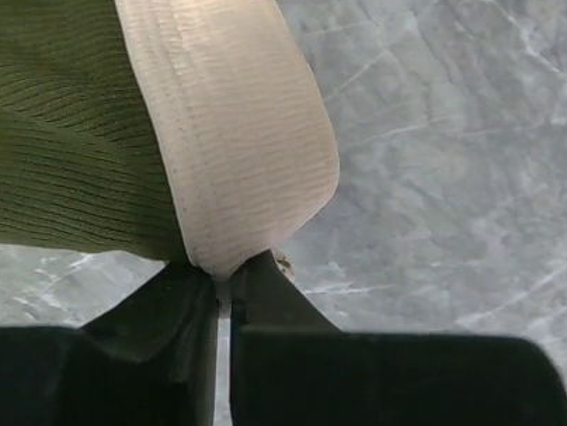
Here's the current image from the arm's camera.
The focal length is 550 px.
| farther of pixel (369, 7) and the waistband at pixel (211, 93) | Pixel (369, 7). |
